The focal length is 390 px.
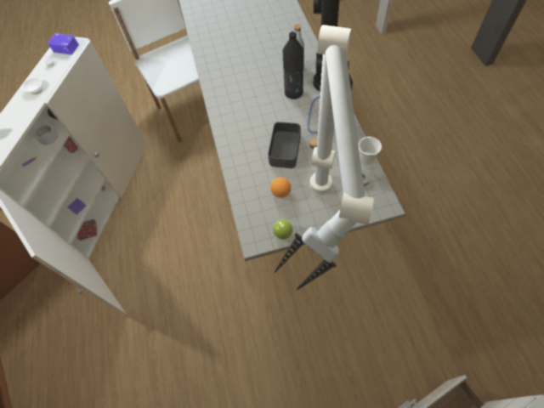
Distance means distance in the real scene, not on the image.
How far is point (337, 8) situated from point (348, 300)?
4.753 ft

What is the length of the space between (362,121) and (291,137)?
125.8cm

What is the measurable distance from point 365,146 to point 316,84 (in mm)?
404

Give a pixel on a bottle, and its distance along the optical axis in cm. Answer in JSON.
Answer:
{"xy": [293, 67], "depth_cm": 163.5}

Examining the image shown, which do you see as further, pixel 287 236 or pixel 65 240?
pixel 65 240

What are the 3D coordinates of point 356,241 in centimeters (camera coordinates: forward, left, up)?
(233.1, -50.1, -22.4)

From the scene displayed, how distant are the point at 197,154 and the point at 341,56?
188.7 cm

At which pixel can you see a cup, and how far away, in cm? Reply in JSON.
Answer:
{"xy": [369, 148], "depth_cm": 160.3}

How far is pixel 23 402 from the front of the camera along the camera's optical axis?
79.19 inches

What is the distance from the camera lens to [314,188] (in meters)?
1.52

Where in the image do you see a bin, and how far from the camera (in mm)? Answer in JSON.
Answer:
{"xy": [284, 144], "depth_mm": 1666}

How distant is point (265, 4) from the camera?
7.058 feet

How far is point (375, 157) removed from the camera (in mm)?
1559

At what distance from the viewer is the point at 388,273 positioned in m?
2.22

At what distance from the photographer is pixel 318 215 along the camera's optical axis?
149.5cm

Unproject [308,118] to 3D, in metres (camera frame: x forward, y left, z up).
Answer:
(1.726, -0.158, 0.375)

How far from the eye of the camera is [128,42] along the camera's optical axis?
8.005 feet

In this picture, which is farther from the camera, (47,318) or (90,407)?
(47,318)

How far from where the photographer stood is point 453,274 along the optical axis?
219.8 cm

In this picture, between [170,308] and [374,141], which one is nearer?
[374,141]
